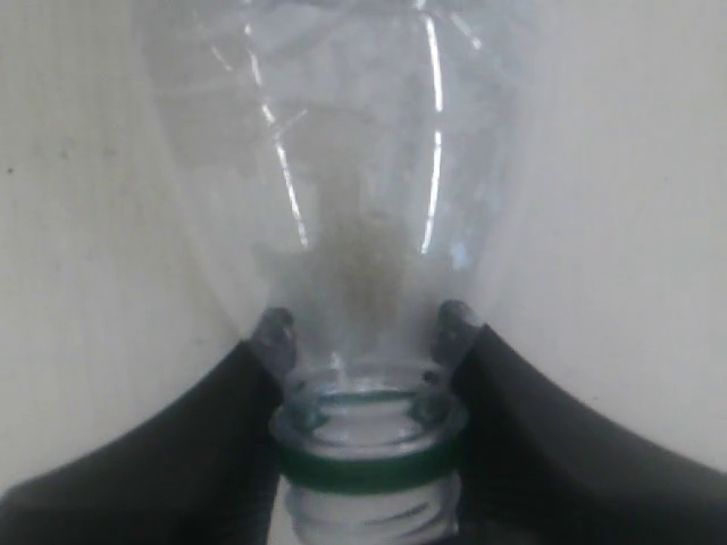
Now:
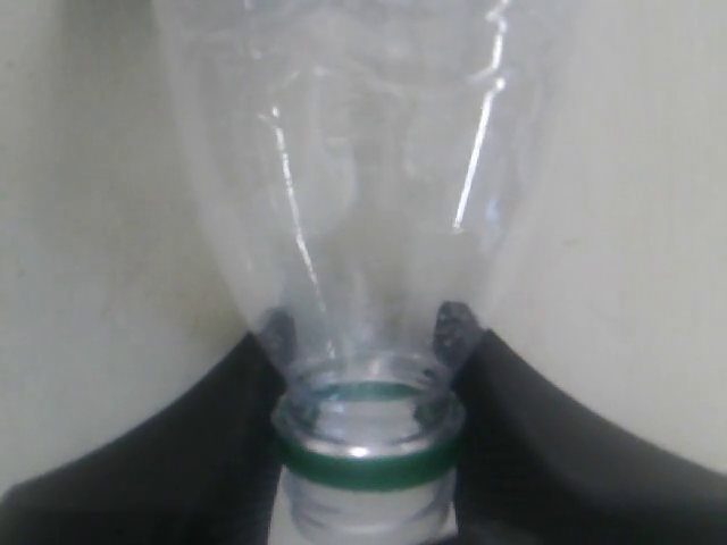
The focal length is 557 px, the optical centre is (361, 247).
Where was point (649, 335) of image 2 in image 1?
out of view
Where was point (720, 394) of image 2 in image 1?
out of view
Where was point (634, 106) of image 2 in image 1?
out of view
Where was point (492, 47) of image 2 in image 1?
out of view
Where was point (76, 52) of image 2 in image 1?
out of view
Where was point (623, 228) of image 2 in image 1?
out of view
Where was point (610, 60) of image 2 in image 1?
out of view
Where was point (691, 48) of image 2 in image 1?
out of view
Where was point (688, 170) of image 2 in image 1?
out of view
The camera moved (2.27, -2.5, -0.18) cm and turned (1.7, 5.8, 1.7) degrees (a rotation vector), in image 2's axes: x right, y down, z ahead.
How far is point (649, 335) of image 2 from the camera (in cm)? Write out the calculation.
Match in image 1: out of view, so can't triangulate
Depth by eye ≈ 13.4 cm
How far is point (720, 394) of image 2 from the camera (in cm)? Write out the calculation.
Match in image 1: out of view, so can't triangulate
Depth by eye ≈ 13.6 cm
